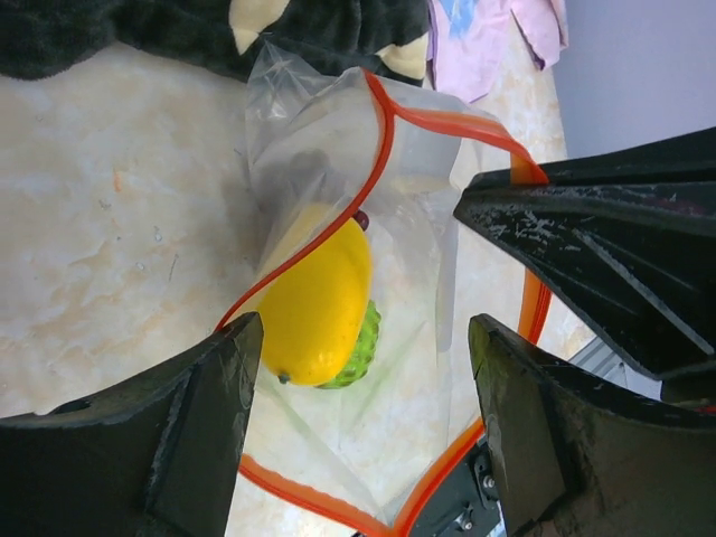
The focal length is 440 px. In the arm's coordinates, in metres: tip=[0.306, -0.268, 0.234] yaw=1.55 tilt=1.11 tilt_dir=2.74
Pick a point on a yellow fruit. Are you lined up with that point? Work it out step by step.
Yellow fruit: at (318, 297)
Spot straight below the gripper: (195, 322)
Gap right in the image ≈ 0.033 m
Gap up in the image ≈ 0.015 m
Image right, in the arm's axes = (cos(yaw), sin(yaw)) = (cos(1.55), sin(1.55)) = (0.021, 1.000)
Image up, in the arm's axes = (-sin(yaw), cos(yaw)) = (-1.000, 0.021)
Move = gap right × image right + gap up × image up = 0.033 × (0.021, 1.000) + 0.015 × (-1.000, 0.021) = (-0.014, 0.033) m
New position = tip + move = (0.306, -0.268) + (-0.014, 0.033) = (0.292, -0.235) m
Distance to move = √((-0.014)² + 0.033²) = 0.036 m
Lined up (within 0.02 m)? 0.036 ≥ 0.02, so no
